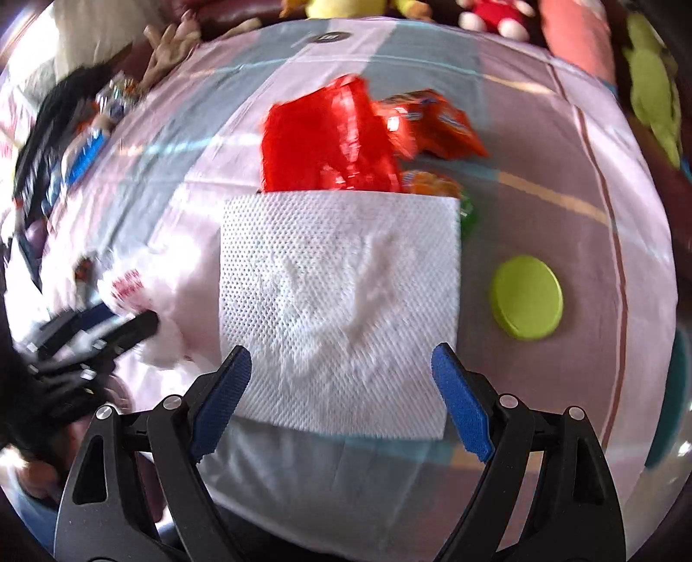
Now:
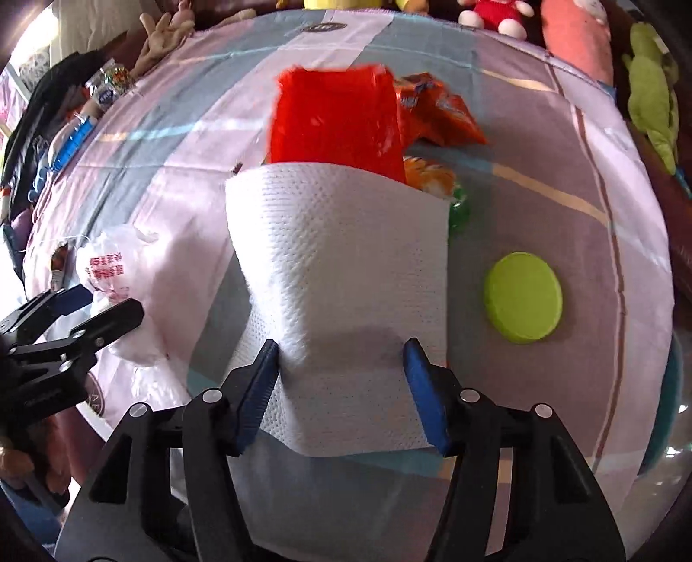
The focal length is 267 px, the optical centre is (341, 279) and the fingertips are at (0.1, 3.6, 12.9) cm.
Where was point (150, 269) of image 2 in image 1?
[174, 281]
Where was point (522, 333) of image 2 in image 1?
[526, 331]
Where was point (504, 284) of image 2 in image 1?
[508, 286]
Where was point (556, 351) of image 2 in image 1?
[558, 347]
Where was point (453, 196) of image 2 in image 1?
[461, 207]
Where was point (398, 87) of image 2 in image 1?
[403, 102]
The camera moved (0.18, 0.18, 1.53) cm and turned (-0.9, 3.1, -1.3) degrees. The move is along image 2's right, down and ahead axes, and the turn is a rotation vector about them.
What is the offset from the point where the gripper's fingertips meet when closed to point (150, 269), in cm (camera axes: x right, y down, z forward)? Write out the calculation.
Same point in image 1: (174, 281)
Lens distortion: too large to triangulate
Depth by eye ≈ 16.3 cm
Right of the camera ≈ -14.4 cm
Down from the camera ≈ -0.7 cm
Offset = (right, down, depth) - fingertips = (-14.4, -0.7, 16.3) - (0.1, 3.6, 12.9) = (-14.5, -4.3, 3.4) cm
Between the fingers? no
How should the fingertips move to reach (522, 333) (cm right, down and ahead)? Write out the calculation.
Same point in image 1: (526, 331)
Lens distortion: too large to triangulate
Depth by eye ≈ 12.2 cm
Right of the camera ≈ 10.1 cm
Down from the camera ≈ 3.0 cm
Offset = (right, down, depth) - fingertips = (10.1, 3.0, 12.2) - (0.1, 3.6, 12.9) = (10.0, -0.6, -0.7) cm
Between the fingers? no
